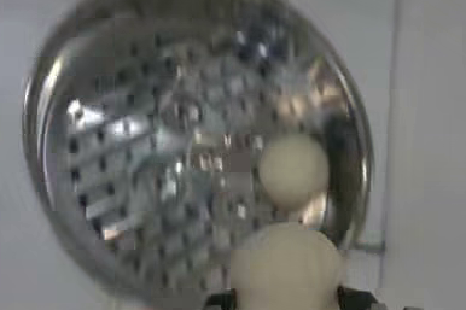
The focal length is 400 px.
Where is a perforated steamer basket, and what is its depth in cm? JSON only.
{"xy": [187, 69], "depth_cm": 40.0}
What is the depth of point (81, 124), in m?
0.350
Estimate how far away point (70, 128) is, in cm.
34.6
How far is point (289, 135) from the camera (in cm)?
41.2
